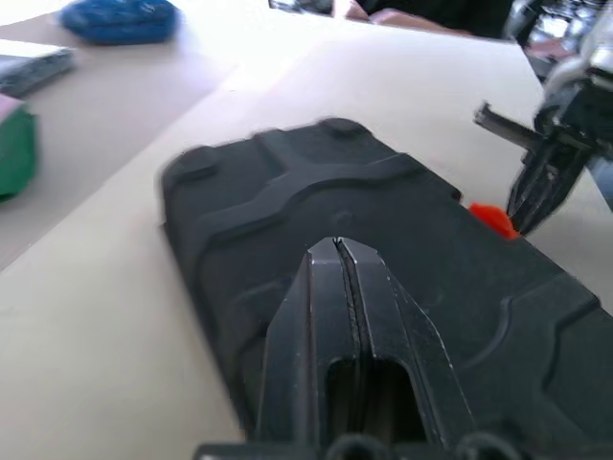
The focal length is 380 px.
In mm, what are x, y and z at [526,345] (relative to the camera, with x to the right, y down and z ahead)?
(80, 41, 134)

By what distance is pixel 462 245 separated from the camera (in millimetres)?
176

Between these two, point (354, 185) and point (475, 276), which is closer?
point (475, 276)

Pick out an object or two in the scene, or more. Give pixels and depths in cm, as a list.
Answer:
- ribbed lid (286, 202): 19.4 cm

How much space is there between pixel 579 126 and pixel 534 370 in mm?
163

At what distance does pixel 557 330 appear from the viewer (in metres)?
0.14

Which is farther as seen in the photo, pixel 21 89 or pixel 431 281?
pixel 21 89

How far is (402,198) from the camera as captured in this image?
0.20 m

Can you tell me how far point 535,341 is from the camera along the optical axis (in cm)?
13.5

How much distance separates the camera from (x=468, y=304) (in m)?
0.15

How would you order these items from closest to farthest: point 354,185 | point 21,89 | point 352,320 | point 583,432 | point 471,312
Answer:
point 352,320 → point 583,432 → point 471,312 → point 354,185 → point 21,89

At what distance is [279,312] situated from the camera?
0.07m

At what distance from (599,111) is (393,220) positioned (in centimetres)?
14.3

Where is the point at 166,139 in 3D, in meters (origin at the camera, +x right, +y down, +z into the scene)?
(-0.126, -0.083, 0.339)

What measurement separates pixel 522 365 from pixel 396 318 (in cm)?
9.3

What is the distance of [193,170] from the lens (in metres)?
0.21

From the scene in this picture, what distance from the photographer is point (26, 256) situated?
22.5 cm

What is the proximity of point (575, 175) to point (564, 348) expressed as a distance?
0.14m
